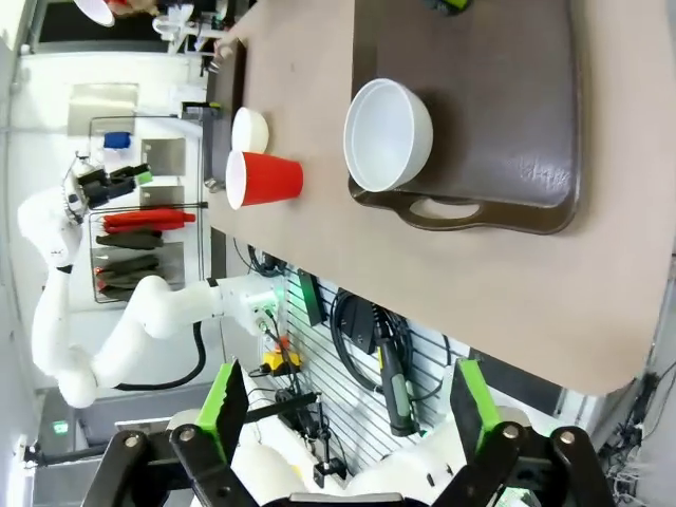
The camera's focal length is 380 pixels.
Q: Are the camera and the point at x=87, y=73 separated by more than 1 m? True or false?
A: true
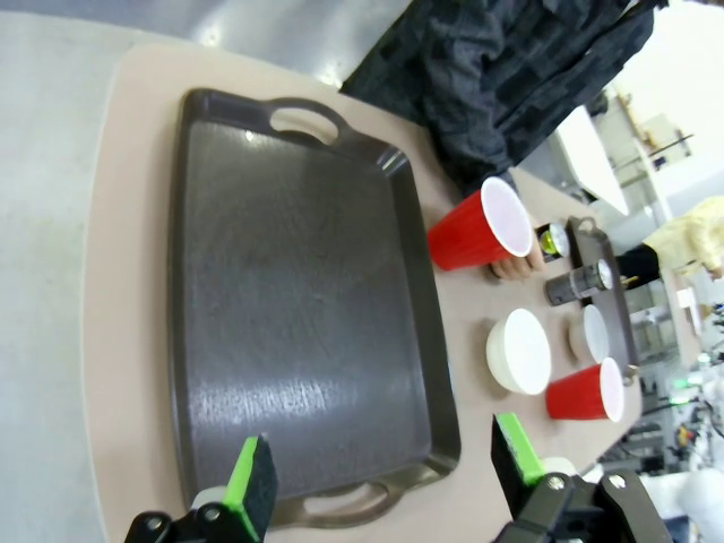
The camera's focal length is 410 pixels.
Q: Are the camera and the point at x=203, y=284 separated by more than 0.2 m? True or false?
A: true
